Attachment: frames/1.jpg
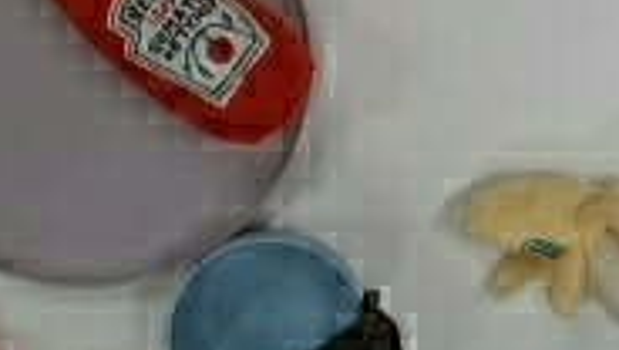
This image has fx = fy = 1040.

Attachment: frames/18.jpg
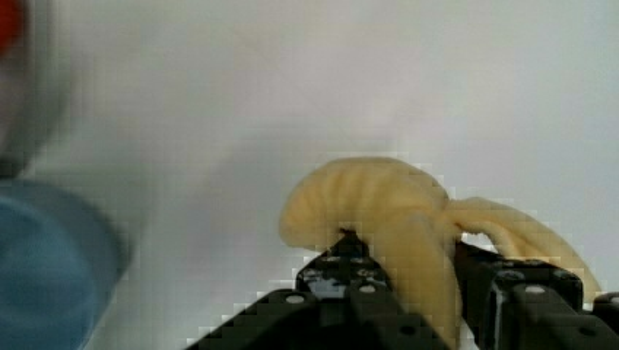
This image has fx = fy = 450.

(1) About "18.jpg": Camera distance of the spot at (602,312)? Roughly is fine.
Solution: ~11 centimetres
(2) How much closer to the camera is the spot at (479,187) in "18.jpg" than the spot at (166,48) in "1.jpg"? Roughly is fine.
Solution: 24 centimetres
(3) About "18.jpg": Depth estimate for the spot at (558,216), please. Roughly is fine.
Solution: ~26 centimetres
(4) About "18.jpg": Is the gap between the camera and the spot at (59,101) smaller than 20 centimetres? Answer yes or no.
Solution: no
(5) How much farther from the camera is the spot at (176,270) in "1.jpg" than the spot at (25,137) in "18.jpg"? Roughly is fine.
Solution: 29 centimetres
